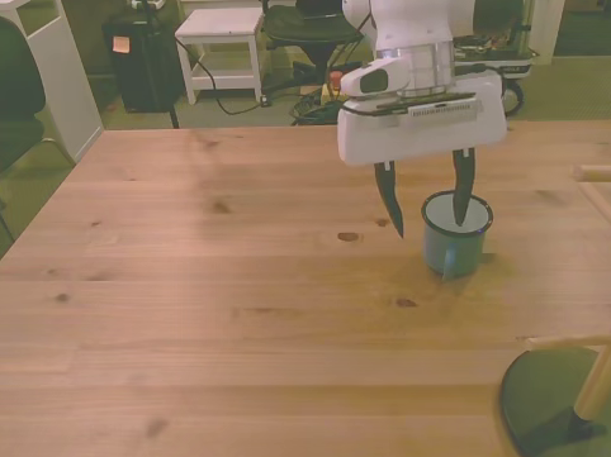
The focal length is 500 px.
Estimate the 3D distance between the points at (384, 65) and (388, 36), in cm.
3.3
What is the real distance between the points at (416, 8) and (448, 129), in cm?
14.5
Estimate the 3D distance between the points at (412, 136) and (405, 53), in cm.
9.7
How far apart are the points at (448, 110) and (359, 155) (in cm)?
11.6
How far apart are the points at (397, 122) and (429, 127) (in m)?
0.038
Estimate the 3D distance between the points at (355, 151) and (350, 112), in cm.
4.7
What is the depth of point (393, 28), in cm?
53.8
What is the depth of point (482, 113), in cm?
58.3
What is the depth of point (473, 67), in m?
0.585
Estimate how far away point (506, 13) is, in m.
0.581
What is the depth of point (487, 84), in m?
0.577
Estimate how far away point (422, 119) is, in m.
0.574
